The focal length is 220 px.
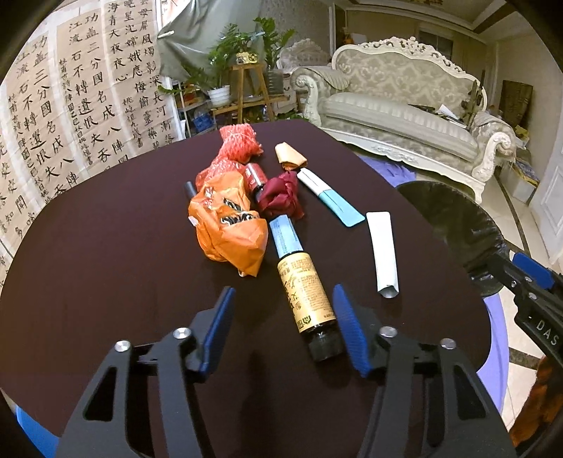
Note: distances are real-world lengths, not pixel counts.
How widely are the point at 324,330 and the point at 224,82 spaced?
1554 mm

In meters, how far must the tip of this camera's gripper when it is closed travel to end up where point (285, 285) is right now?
0.006

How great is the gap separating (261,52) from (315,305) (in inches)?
62.72

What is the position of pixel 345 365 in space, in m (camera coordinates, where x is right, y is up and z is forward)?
(0.037, -0.077, 0.110)

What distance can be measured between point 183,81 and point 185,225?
136.7cm

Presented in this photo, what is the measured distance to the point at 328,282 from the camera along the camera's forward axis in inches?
5.98

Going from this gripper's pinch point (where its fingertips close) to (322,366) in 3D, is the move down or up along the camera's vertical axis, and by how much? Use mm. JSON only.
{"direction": "down", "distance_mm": 42}

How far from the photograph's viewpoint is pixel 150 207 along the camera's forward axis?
0.23 meters

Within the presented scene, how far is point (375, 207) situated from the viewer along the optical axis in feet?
0.69

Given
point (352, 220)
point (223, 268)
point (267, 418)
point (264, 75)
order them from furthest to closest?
point (264, 75) > point (352, 220) > point (223, 268) > point (267, 418)

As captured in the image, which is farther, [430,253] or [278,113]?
[278,113]

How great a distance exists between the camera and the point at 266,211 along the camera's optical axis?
0.18m

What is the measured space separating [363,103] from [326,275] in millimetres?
1620

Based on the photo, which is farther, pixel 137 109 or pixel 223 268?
pixel 137 109

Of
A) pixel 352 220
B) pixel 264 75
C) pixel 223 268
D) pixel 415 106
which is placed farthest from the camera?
pixel 415 106

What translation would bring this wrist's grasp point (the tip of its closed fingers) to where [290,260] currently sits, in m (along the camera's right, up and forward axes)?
(0.004, 0.020, 0.005)

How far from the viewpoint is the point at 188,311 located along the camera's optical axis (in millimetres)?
138

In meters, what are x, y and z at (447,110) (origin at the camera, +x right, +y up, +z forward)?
(1.410, 1.102, 1.224)

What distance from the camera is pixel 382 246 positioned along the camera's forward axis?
0.527 feet

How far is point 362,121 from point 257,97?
776mm

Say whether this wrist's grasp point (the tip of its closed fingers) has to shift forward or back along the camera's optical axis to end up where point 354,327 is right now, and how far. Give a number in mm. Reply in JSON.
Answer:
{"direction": "back", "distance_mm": 51}

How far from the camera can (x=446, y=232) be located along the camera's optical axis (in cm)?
39.1

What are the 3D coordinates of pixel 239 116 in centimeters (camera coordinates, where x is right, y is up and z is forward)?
(-30.3, 79.5, 123.8)

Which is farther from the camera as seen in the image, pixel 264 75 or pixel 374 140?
pixel 374 140

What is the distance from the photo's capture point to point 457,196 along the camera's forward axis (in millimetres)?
343

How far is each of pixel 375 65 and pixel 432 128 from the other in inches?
38.17

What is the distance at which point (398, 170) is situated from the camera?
55.29 inches
